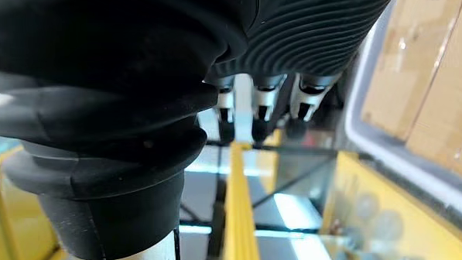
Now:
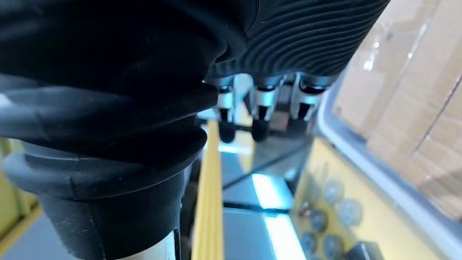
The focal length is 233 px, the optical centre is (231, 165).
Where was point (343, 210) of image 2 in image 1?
[380, 224]
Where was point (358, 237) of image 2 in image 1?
[401, 254]
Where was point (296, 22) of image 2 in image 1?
on the gripper
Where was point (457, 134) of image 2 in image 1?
out of view
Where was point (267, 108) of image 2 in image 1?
on the gripper
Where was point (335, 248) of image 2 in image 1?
out of view
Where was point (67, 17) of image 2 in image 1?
on the gripper
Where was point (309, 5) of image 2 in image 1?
on the gripper
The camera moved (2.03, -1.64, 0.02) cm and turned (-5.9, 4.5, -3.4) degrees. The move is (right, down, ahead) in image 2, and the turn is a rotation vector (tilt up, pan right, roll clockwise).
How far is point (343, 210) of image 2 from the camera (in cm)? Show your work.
In image 1: (380, 224)
Lens distortion: small
Without the rotation = (380, 224) rotated by (5.9, -4.5, 3.4) degrees = (350, 205)
Parallax in x = 350 - 343 = 7 px, too small to triangulate
Depth by eye ≈ 77.9 cm
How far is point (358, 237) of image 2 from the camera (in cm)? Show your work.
In image 1: (401, 254)
Lens distortion: small
Without the rotation = (401, 254) rotated by (5.9, -4.5, 3.4) degrees = (365, 232)
Parallax in x = 365 - 358 = 7 px, too small to triangulate
Depth by eye ≈ 69.1 cm
